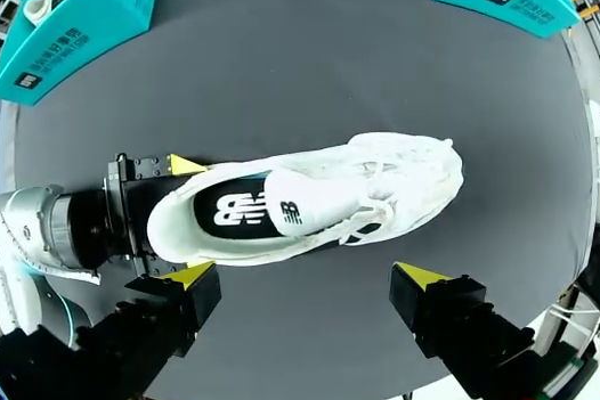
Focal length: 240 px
### The shoe at pixel x=369, y=189 width?
71 mm

### Check which of the insole at pixel x=232, y=211 and the shoe at pixel x=369, y=189 is farther from the camera.
That's the insole.

### Tell me how far it is between the insole at pixel x=232, y=211 and the shoe at pixel x=369, y=189.
It comes to 123 mm.

